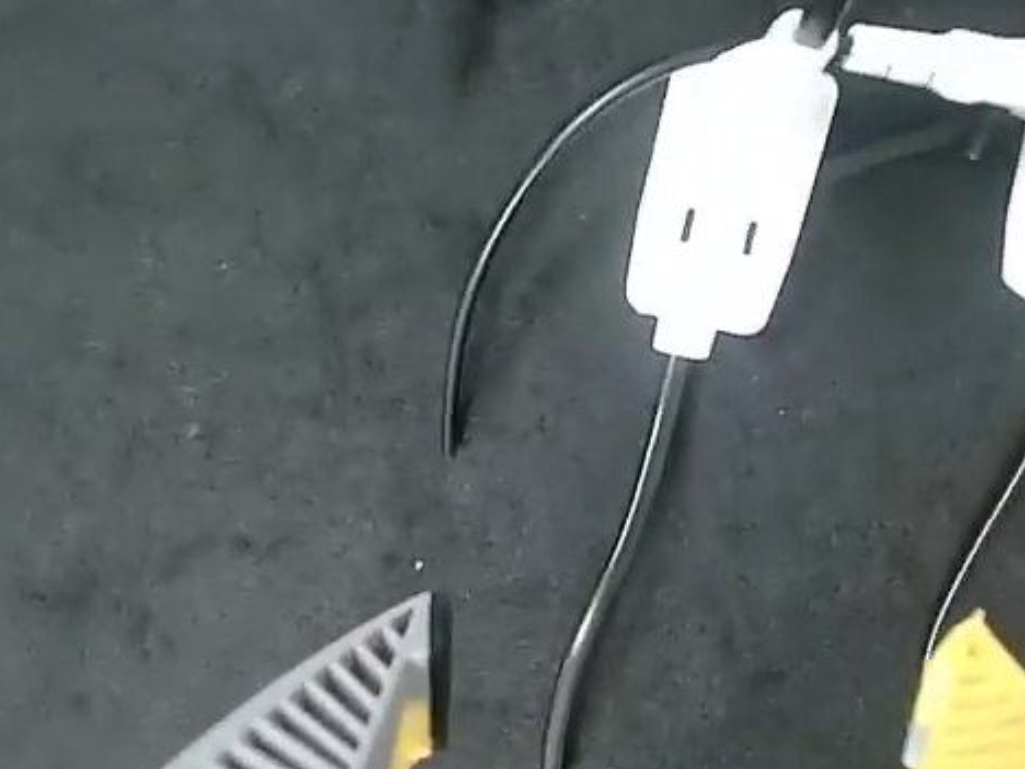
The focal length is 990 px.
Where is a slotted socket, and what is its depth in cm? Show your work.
Position in the image: (723, 178)
Endpoints: (686, 357), (768, 28)
Span in the image = sqrt((768 - 686)**2 + (357 - 28)**2) = 339 px
Physical span ~ 6.3 cm
Distance from the camera = focal length * physical span / span in the image = 990 * 6.3 / 339 = 18.4 cm
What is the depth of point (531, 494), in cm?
23.0
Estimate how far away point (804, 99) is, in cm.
17.4
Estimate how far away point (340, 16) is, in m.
0.21
